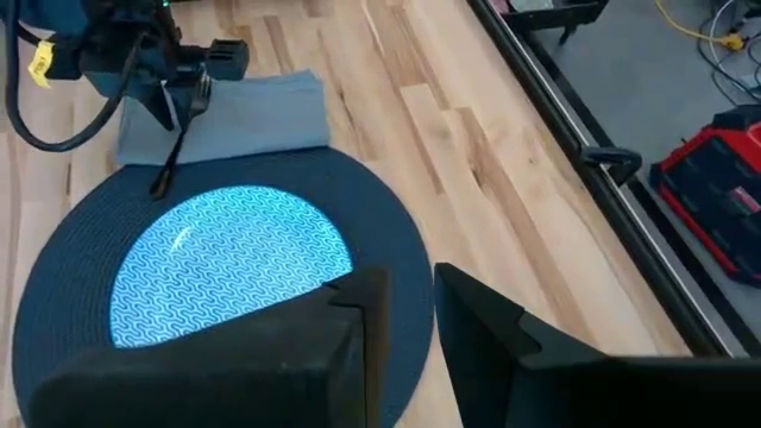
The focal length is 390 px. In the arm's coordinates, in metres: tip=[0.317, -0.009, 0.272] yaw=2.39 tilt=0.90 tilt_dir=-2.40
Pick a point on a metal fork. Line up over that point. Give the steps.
Metal fork: at (202, 95)
Going straight down, the gripper lands at: (357, 395)
Offset right in the image ≈ -0.184 m
Offset up in the image ≈ 0.289 m
Image right, in the arm's axes = (cos(yaw), sin(yaw)) = (cos(2.39), sin(2.39)) = (-0.731, 0.683)
Image up, in the arm's axes = (-sin(yaw), cos(yaw)) = (-0.683, -0.731)
Move = offset right * image right + offset up * image up = -0.184 * (-0.731, 0.683) + 0.289 * (-0.683, -0.731) = (-0.063, -0.337) m
Goal = tip + move = (0.317, -0.009) + (-0.063, -0.337) = (0.254, -0.346) m
Length of the move = sqrt((-0.063)^2 + (-0.337)^2) = 0.343 m
Lined up already (within 0.02 m)? 0.343 >= 0.02, so no
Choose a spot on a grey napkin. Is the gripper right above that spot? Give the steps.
Grey napkin: at (263, 118)
Going straight down, the gripper lands at: (357, 395)
Offset right in the image ≈ -0.127 m
Offset up in the image ≈ 0.303 m
Image right, in the arm's axes = (cos(yaw), sin(yaw)) = (cos(2.39), sin(2.39)) = (-0.731, 0.683)
Image up, in the arm's axes = (-sin(yaw), cos(yaw)) = (-0.683, -0.731)
Move = offset right * image right + offset up * image up = -0.127 * (-0.731, 0.683) + 0.303 * (-0.683, -0.731) = (-0.114, -0.308) m
Goal = tip + move = (0.317, -0.009) + (-0.114, -0.308) = (0.203, -0.317) m
Length of the move = sqrt((-0.114)^2 + (-0.308)^2) = 0.328 m
Lined up (within 0.02 m)? 0.328 >= 0.02, so no
